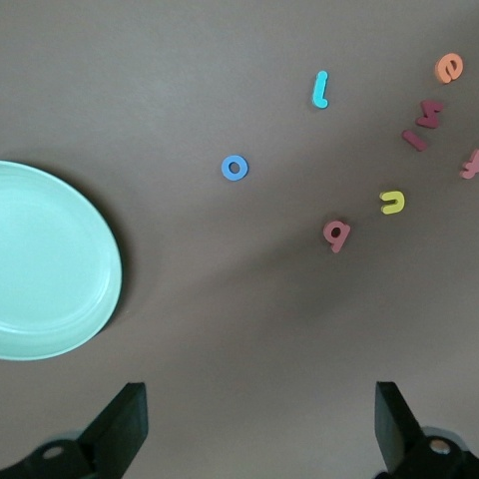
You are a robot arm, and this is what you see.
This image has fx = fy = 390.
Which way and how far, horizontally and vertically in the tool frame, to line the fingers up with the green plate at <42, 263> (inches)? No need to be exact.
9 inches left / 1 inch up.
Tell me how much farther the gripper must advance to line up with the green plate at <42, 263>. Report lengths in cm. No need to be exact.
22 centimetres.
